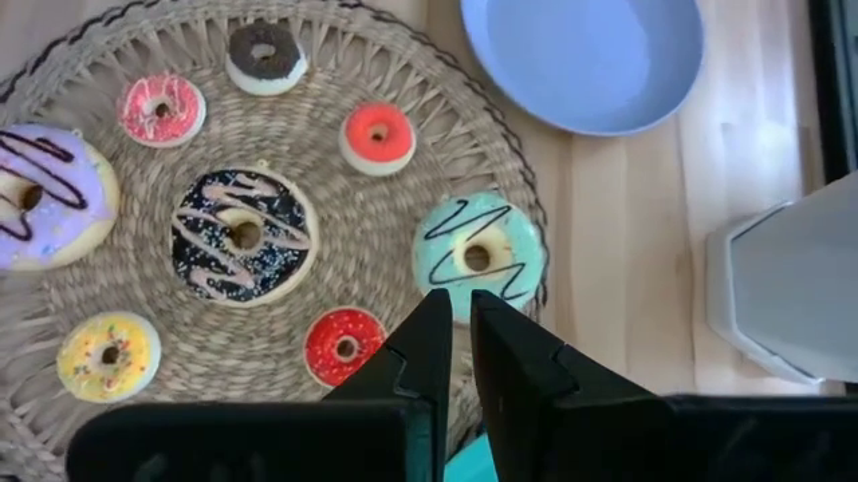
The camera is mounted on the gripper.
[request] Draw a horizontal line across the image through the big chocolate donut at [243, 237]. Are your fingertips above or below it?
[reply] below
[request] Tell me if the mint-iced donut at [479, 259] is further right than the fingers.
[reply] yep
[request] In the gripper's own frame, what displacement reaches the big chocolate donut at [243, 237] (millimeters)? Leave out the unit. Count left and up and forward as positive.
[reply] 118, -33, 142
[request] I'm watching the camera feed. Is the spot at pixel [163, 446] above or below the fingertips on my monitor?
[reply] below
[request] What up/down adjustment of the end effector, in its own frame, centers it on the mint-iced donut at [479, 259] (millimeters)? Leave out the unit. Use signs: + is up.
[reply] -58
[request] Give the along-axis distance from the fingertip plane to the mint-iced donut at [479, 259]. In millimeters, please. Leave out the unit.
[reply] 169
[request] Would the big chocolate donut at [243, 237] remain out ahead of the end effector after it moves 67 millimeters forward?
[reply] yep
